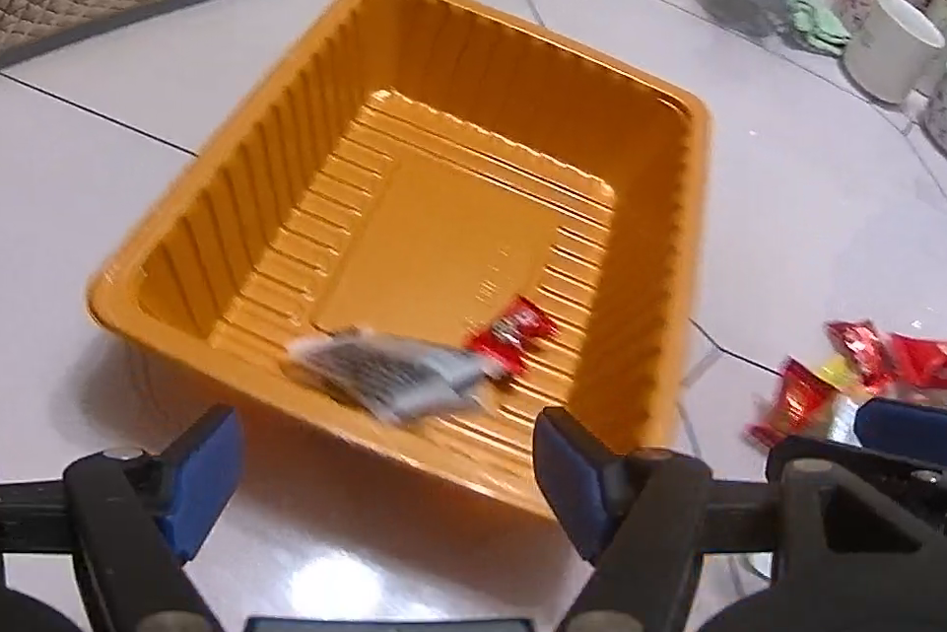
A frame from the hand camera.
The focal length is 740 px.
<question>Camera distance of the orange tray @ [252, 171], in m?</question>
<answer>0.321 metres.</answer>
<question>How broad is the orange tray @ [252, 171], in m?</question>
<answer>0.217 metres.</answer>
